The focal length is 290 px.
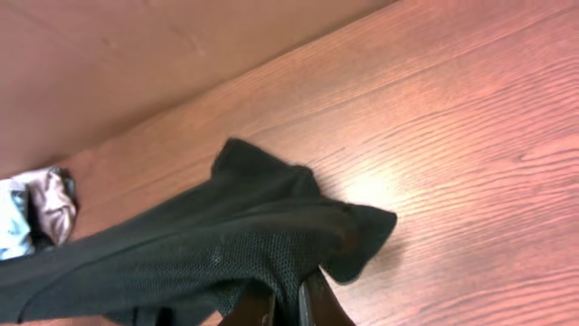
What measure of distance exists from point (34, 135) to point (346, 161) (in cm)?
67.9

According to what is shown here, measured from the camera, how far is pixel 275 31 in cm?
58.2

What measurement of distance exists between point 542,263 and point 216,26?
0.63m

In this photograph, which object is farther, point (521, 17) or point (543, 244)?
point (521, 17)

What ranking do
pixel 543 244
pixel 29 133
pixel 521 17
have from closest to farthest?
1. pixel 543 244
2. pixel 521 17
3. pixel 29 133

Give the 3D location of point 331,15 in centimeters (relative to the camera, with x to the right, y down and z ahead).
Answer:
(9.0, -29.3, 58.7)

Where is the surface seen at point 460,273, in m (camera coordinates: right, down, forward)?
(0.260, 0.166, 0.435)

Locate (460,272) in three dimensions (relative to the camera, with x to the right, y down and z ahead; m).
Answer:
(0.259, 0.165, 0.435)

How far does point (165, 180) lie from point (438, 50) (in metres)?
0.62

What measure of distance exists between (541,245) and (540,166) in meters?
0.12

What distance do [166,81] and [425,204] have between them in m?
0.56

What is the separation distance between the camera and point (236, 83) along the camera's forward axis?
0.67 m

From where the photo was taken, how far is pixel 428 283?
0.44 m

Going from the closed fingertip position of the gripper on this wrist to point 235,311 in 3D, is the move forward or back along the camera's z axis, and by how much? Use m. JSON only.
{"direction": "back", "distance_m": 0.036}

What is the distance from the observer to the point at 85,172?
745 millimetres

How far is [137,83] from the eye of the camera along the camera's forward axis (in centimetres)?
59.7

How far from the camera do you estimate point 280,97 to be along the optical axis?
621 mm

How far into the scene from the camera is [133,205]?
665 mm

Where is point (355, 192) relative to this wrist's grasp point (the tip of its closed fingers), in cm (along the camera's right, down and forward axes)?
(12.2, 1.9, 42.2)

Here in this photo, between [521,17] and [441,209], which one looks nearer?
[441,209]

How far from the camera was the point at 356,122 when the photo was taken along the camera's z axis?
21.71 inches

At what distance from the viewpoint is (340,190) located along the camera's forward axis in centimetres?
52.6

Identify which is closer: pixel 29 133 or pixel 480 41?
pixel 480 41

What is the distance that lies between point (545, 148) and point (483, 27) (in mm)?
238

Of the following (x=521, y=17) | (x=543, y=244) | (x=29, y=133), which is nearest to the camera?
(x=543, y=244)

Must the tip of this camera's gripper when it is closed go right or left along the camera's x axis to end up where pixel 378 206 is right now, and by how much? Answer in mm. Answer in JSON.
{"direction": "right", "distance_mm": 156}

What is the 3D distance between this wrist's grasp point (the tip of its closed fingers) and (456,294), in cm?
44.7
